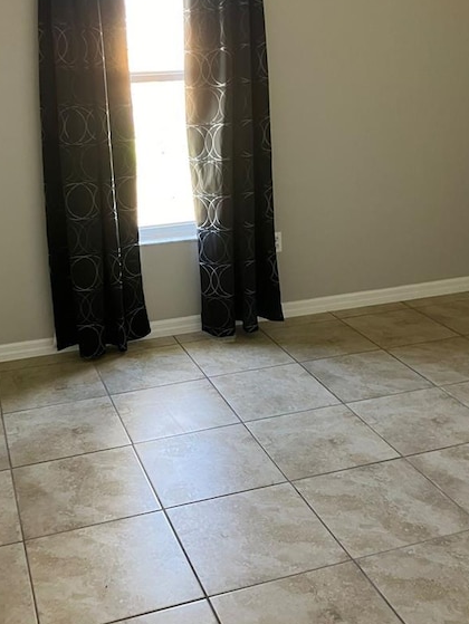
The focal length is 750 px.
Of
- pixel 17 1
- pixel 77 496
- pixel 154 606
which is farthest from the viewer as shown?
pixel 17 1

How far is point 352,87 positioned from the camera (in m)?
3.79

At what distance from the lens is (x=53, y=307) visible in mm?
3566

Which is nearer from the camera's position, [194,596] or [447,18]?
[194,596]

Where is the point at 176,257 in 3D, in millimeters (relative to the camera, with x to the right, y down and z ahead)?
(-293, -279, 3768)

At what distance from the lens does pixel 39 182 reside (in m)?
3.38

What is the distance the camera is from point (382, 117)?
3902mm

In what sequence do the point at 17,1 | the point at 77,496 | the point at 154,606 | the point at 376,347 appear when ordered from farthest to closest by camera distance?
the point at 376,347
the point at 17,1
the point at 77,496
the point at 154,606

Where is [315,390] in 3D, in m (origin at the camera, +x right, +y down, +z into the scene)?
(0.35, 0.33, 3.25)

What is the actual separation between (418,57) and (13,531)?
9.88 feet

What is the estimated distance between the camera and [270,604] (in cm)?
207

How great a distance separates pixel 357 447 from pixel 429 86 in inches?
83.1

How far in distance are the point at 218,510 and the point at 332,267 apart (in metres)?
1.96

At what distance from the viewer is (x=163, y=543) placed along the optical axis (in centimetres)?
230

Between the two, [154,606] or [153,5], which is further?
[153,5]

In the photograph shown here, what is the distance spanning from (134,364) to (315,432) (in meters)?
1.01

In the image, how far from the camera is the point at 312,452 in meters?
2.77

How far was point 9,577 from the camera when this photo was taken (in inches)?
85.0

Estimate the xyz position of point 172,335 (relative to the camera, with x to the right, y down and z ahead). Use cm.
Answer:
(-32, 12, 385)

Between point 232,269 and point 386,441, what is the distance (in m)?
1.25

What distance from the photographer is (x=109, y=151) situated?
10.9 feet

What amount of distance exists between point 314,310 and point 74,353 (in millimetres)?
1336

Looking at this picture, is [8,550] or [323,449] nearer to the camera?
[8,550]
